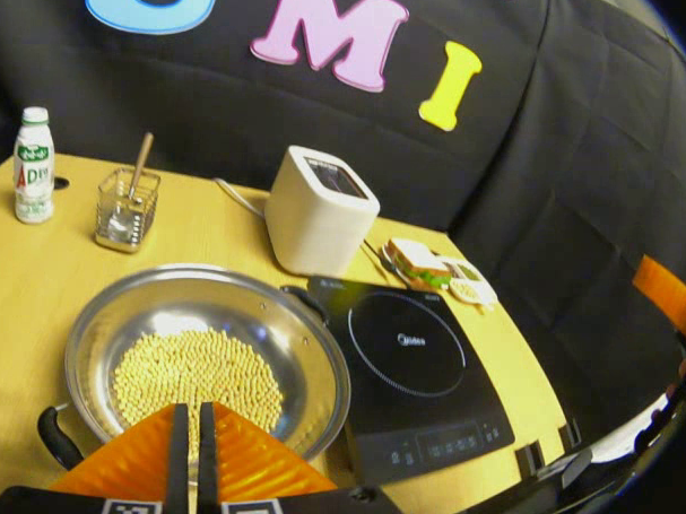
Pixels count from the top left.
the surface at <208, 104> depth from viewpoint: 731 mm
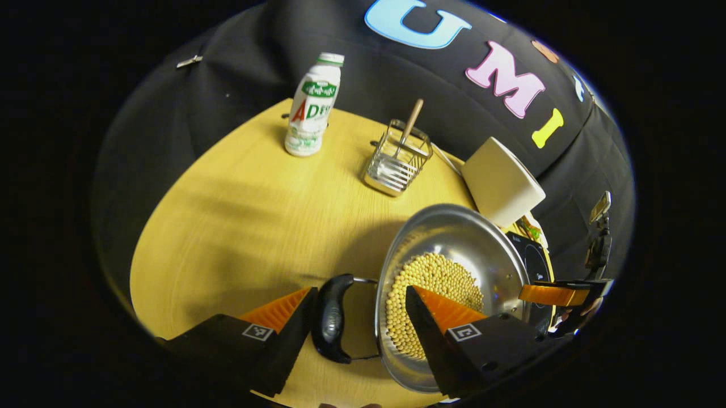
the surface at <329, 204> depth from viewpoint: 237 mm
